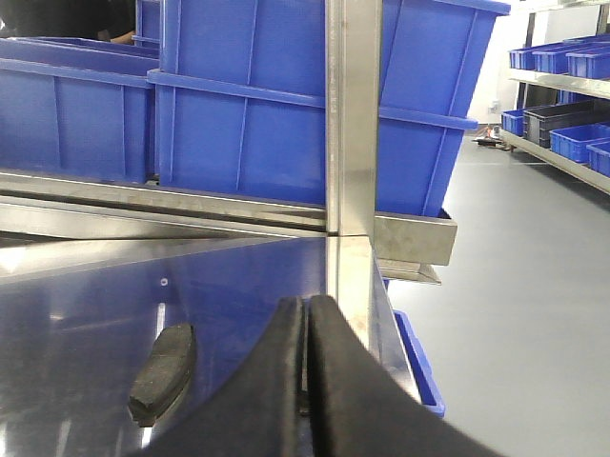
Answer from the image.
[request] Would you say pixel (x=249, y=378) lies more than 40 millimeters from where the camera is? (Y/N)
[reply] Y.
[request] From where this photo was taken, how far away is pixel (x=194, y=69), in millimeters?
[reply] Around 656 millimeters.
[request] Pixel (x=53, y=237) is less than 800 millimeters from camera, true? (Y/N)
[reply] Y.
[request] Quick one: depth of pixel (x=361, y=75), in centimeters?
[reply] Around 57.2 centimeters.
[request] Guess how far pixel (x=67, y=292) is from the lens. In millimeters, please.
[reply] Around 490 millimeters.
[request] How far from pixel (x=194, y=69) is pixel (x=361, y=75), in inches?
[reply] Around 9.4 inches.
